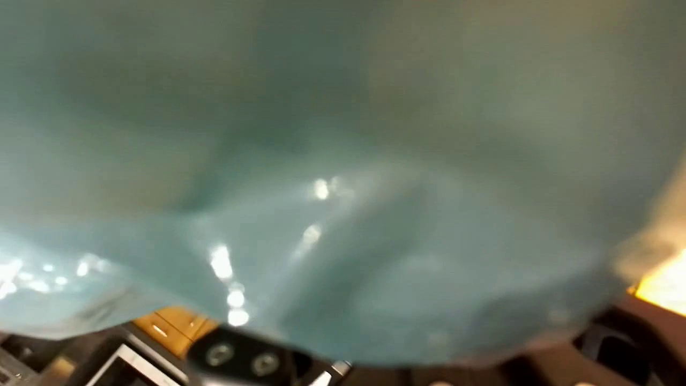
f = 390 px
What's the depth of pixel (225,354) in this frame? Measure in millimeters.
84mm
How far is pixel (413,368) from me, looking through this camera? Measure in millimeters.
72mm
Looking at this photo, what's the depth of pixel (203,353)? Measure in millimeters.
85mm
How far apart are pixel (203,353) and pixel (664,356) in real space, point to point? Measure in millimeters.
103mm
How far does pixel (241,343) sit from pixel (194,357)? Measure in millimeters.
10mm
From this vantage point, how far off is pixel (266,349)? Measure in millimeters.
87mm
Could you check if pixel (241,343) is closer to the camera than 50mm? Yes or no?
no
what is distance of pixel (664,356) to the camera
Measure in millimeters.
89mm
